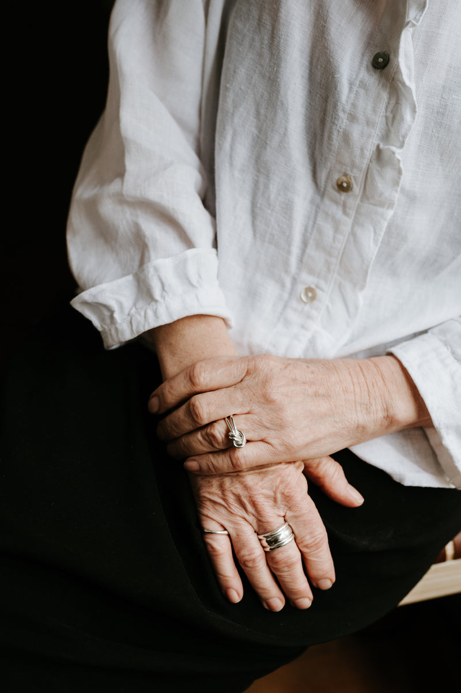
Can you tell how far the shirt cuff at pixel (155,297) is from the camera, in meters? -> 0.564 m
